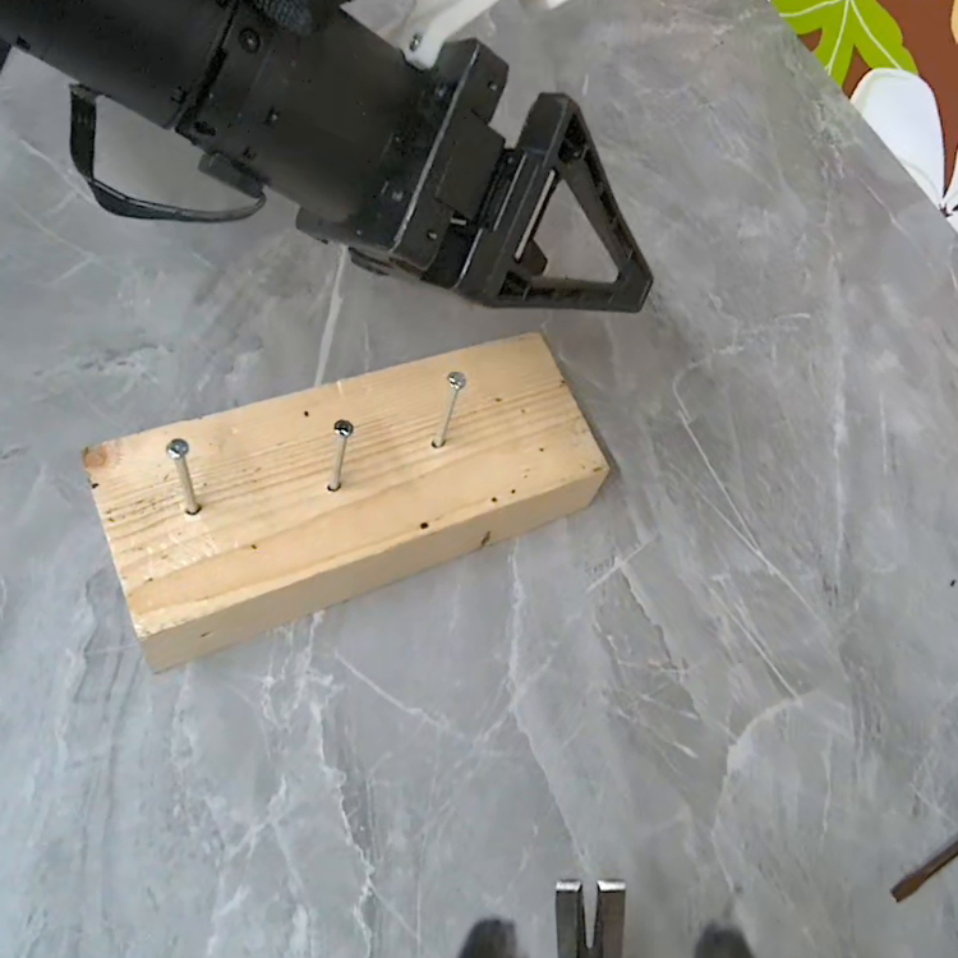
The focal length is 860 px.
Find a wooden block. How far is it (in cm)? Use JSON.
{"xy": [281, 551], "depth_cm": 33.5}
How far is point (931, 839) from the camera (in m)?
0.40
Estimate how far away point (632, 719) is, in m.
0.39
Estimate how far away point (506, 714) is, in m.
0.37
